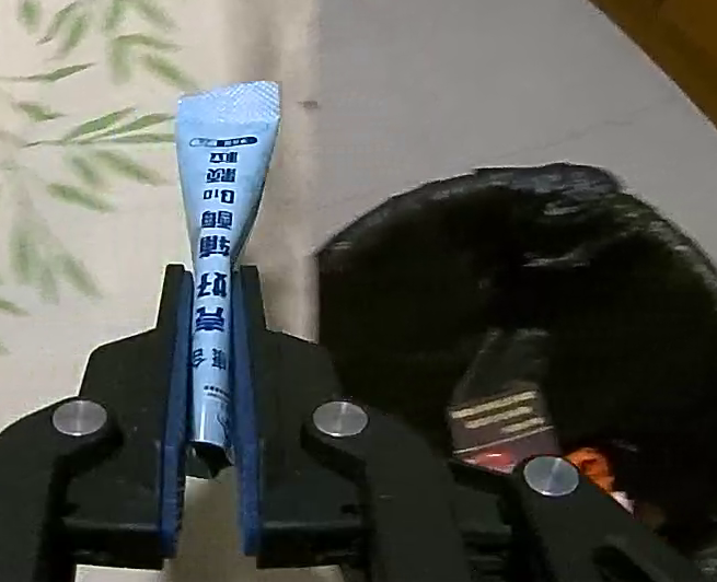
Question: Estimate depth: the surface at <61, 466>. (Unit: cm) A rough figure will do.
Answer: 7

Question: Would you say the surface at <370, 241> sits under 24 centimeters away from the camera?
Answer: no

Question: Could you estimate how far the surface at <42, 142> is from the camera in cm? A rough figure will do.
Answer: 18

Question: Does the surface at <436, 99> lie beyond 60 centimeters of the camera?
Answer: yes

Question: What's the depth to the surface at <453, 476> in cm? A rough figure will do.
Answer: 8

